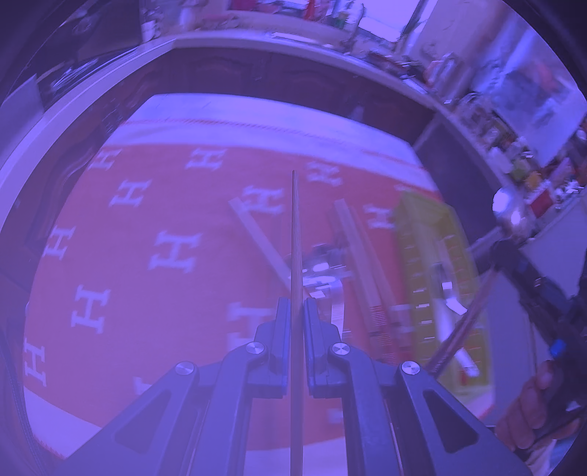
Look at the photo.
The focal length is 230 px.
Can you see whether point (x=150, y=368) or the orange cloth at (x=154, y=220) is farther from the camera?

orange cloth at (x=154, y=220)

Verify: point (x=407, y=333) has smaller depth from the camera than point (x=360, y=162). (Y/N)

Y

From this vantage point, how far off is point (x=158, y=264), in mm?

196

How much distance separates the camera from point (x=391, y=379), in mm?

64

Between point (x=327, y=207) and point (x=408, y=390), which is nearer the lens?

point (x=408, y=390)

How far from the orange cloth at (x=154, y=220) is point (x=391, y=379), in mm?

255

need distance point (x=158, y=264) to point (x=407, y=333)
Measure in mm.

285

